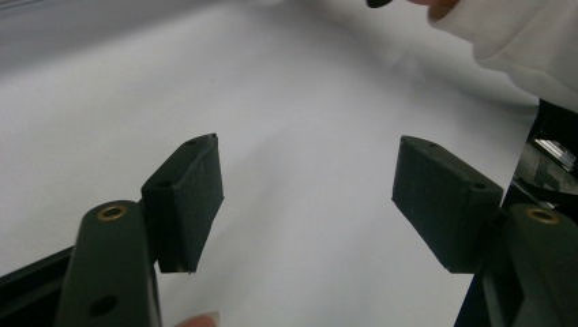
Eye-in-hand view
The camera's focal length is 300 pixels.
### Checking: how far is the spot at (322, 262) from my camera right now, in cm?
15.9 cm

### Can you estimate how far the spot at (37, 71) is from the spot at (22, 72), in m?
0.006 m

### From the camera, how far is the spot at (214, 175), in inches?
4.0 in

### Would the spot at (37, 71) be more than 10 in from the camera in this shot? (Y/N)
N

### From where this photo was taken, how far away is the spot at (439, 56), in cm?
30.4 cm

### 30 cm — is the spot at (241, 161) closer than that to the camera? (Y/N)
Y

